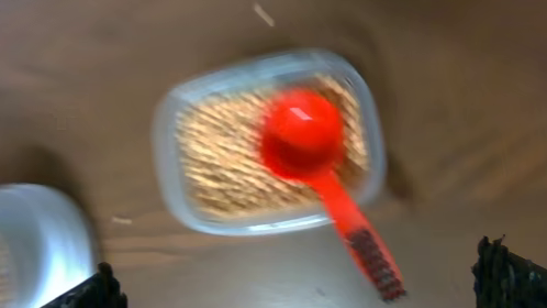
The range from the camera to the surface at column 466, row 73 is 29.6 cm.
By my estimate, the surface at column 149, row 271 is 35.8 cm from the camera.
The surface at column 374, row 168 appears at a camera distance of 24.8 cm.
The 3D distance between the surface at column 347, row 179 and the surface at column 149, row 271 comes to 22.5 cm.
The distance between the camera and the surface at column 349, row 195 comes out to 25.3 cm.
